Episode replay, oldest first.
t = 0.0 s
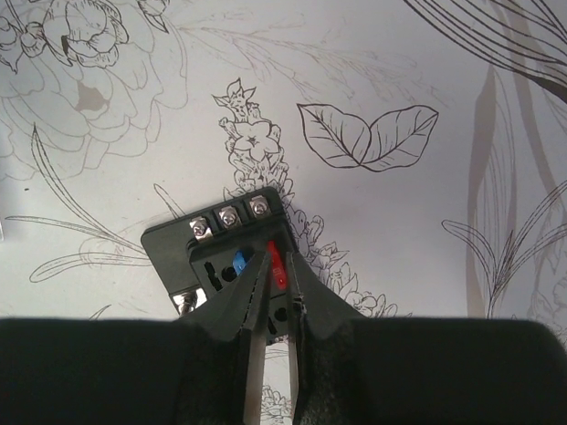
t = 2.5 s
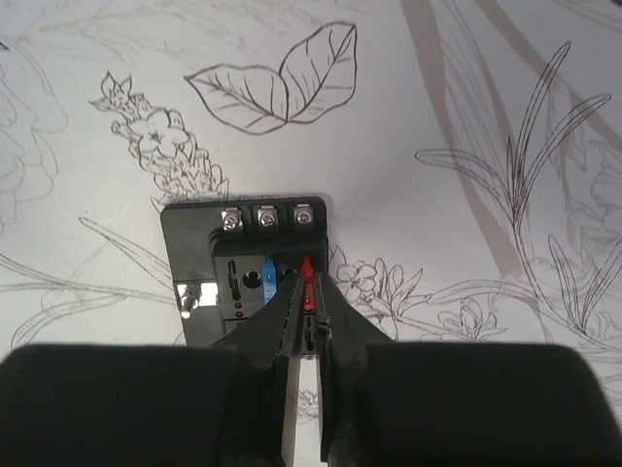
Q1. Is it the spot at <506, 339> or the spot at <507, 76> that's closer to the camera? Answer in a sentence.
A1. Comparing the spot at <506, 339> and the spot at <507, 76>, the smaller distance from the camera belongs to the spot at <507, 76>.

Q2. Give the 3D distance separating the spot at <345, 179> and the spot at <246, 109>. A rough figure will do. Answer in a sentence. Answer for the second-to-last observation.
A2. The distance from the spot at <345, 179> to the spot at <246, 109> is 6 centimeters.

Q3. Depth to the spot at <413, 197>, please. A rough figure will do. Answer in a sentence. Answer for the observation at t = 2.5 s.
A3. In camera coordinates, the spot at <413, 197> has a depth of 17 centimeters.

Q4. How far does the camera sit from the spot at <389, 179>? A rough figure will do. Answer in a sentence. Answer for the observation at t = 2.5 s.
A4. The depth of the spot at <389, 179> is 17 centimeters.

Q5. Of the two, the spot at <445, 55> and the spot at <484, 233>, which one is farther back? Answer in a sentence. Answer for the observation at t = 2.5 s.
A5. Between the spot at <445, 55> and the spot at <484, 233>, the object deeper in the scene is the spot at <484, 233>.

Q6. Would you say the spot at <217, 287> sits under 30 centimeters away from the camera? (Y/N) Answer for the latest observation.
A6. Y

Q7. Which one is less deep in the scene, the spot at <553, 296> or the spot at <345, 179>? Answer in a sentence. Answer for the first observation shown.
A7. Between the spot at <345, 179> and the spot at <553, 296>, the nearer to the camera turns out to be the spot at <345, 179>.

